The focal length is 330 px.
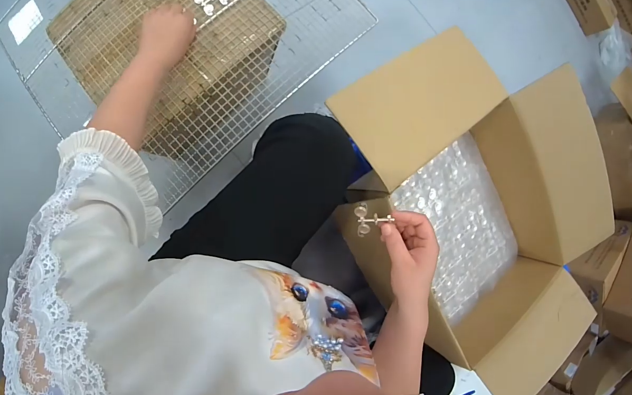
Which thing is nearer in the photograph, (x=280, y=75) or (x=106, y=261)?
(x=106, y=261)

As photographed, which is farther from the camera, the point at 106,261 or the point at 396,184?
the point at 396,184

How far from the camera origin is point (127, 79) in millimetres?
342

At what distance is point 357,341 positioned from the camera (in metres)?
0.330

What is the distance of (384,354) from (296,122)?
334mm

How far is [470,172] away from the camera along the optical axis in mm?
679

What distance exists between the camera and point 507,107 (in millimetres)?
534

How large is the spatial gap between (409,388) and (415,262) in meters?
0.188

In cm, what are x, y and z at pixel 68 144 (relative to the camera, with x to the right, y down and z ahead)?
(-27.9, -5.7, 28.7)

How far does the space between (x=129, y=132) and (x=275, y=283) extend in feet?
0.815

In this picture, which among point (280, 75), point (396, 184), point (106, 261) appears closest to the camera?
point (106, 261)

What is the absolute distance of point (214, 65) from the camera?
0.479 metres

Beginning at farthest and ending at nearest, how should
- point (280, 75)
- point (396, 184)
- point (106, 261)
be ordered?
point (280, 75) → point (396, 184) → point (106, 261)

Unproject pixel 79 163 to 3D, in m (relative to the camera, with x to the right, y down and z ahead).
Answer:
(-0.248, -0.034, 0.277)

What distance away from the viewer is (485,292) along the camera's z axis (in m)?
0.712

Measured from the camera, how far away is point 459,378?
28.31 inches

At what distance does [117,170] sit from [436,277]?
63.9cm

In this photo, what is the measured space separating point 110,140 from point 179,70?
214mm

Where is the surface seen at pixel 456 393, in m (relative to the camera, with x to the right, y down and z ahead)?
(0.396, 0.535, 0.715)

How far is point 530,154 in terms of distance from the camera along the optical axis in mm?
537

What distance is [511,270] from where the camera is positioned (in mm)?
715

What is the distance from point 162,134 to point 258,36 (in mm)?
229
